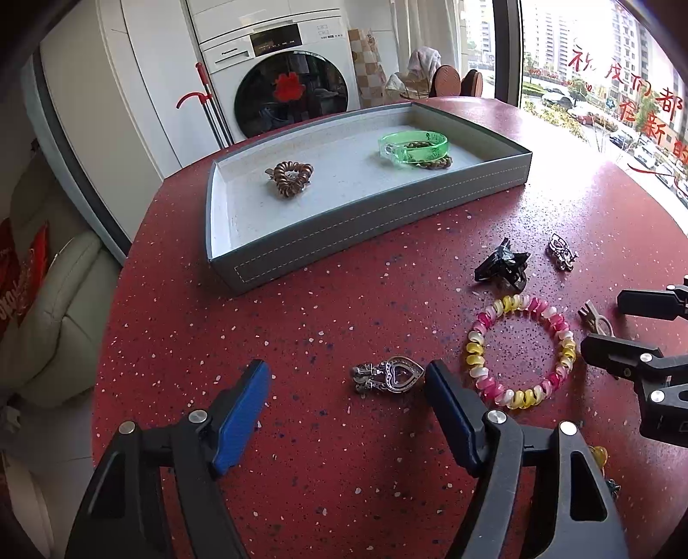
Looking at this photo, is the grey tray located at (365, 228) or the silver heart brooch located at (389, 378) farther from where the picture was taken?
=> the grey tray
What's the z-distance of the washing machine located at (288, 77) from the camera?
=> roughly 79 cm
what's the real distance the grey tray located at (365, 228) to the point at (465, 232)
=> roughly 7 cm
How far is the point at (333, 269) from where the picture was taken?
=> roughly 17 cm
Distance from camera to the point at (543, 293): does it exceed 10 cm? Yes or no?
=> yes
